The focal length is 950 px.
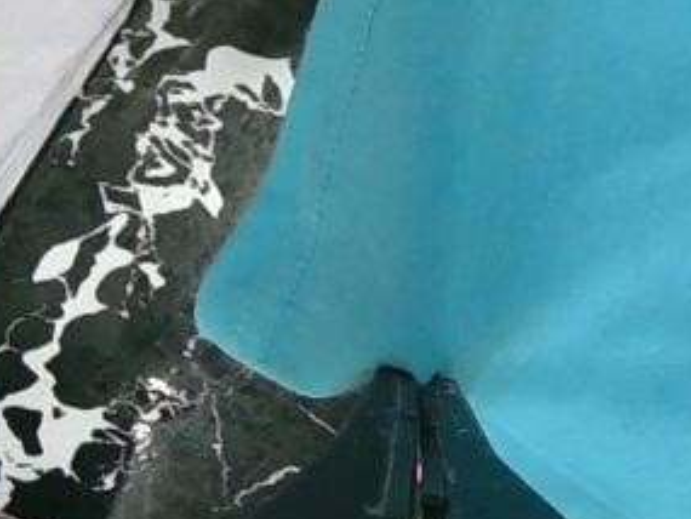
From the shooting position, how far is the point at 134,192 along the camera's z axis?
230mm

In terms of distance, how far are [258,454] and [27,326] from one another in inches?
2.80

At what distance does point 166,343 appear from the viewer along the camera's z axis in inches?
9.87

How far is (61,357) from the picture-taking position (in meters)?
0.253

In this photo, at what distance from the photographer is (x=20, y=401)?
260mm

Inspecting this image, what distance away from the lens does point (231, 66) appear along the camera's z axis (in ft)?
0.702

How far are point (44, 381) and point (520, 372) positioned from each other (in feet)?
0.410

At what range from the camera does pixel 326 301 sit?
0.598 feet

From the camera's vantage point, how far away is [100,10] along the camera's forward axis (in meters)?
0.201

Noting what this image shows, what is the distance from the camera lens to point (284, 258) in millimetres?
182

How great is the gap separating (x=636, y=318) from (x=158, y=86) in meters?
0.126

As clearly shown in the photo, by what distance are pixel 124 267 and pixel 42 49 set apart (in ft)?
0.193

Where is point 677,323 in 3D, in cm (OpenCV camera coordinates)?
(8.5, 1.6, 23.3)

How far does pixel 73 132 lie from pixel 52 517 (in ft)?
0.400

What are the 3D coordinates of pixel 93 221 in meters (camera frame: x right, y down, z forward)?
(-0.060, -0.009, 0.234)

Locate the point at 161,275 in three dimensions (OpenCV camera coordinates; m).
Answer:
(-0.045, 0.004, 0.241)

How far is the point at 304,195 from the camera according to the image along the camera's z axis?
7.08 inches
